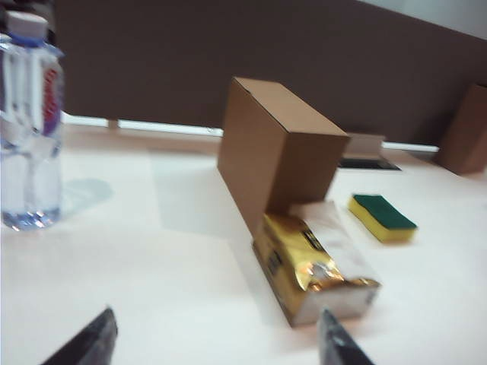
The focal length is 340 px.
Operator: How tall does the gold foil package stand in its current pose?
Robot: around 6.5 cm
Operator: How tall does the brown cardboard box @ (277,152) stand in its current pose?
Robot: around 17.4 cm
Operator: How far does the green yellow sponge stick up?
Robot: around 2.8 cm
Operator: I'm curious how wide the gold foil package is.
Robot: around 11.1 cm
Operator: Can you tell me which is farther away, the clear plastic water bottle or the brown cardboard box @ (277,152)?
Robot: the brown cardboard box
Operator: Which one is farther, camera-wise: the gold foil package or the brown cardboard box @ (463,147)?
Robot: the brown cardboard box
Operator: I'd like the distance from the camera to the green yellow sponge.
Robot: around 58.3 cm
